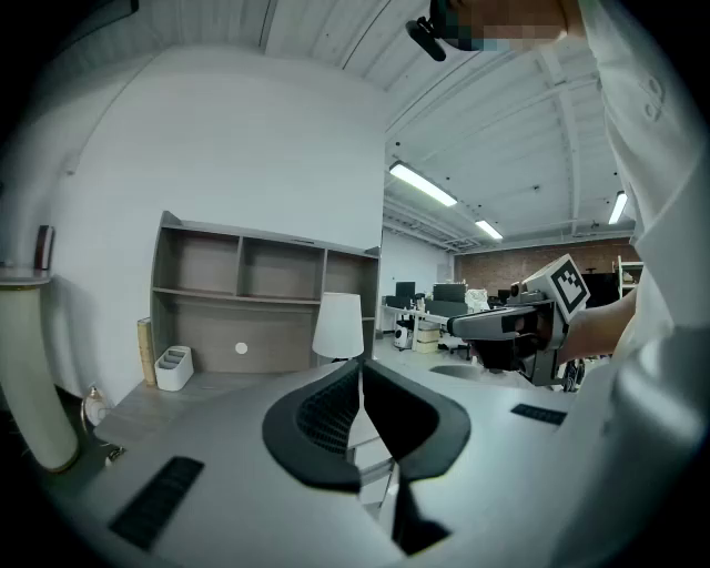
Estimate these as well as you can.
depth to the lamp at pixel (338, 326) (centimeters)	45.4
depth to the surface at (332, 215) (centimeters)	81.3
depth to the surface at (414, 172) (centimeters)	187.6
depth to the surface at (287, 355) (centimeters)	68.1
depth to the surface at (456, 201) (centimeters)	244.6
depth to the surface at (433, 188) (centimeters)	217.7
